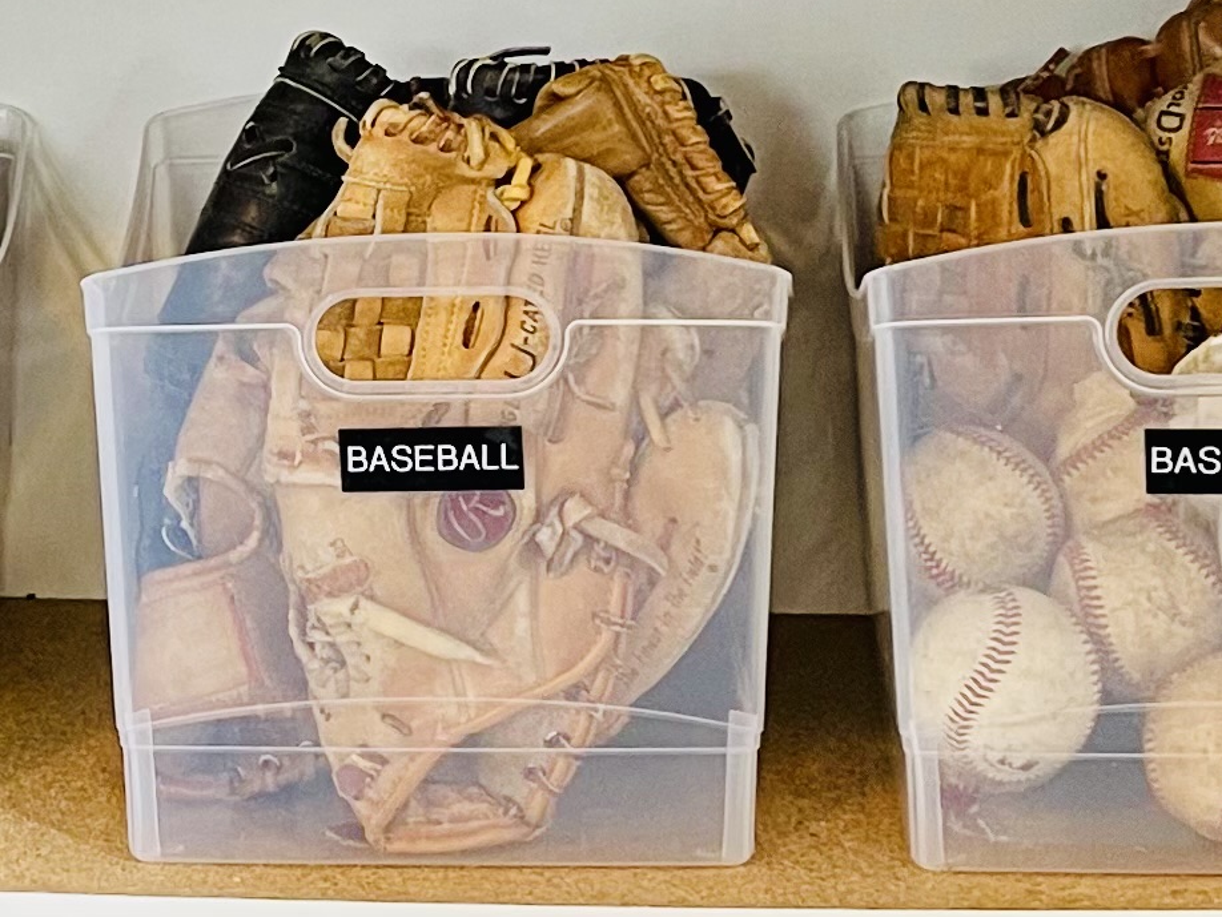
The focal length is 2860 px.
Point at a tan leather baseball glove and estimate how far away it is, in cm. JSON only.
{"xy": [455, 578], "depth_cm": 105.7}
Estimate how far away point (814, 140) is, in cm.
135.2
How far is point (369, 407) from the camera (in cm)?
104.6
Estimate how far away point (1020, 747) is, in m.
1.060
